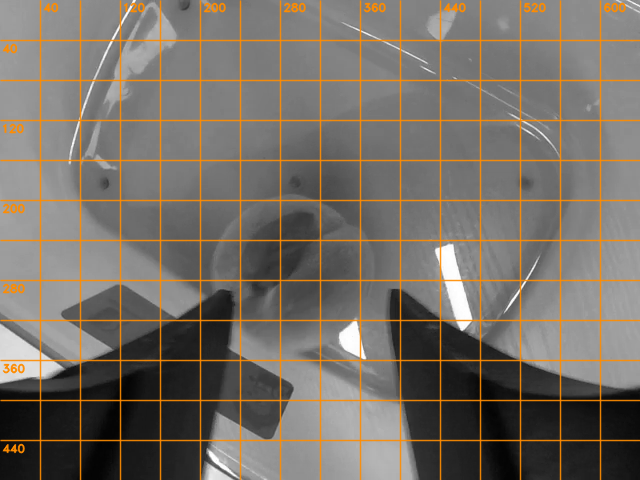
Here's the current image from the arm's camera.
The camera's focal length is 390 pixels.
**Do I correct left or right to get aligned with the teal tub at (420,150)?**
Going by the photo, right.

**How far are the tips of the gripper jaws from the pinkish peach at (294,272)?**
approx 1.3 cm

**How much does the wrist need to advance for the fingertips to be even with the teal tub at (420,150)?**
About 10.9 cm, forward only.

